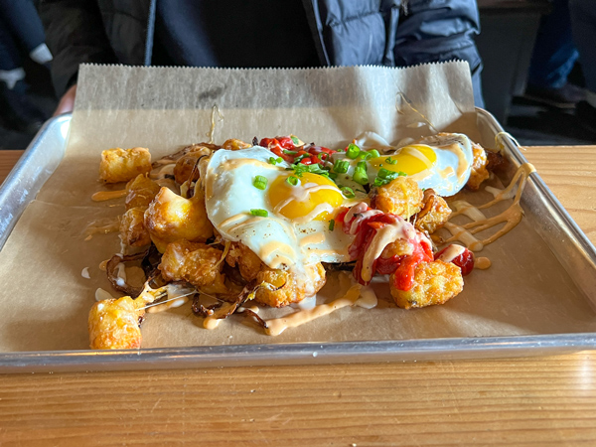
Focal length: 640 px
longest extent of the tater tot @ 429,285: 3.5 cm.
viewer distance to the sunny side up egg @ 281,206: 33.5 cm.
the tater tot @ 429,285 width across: 2.1 cm.
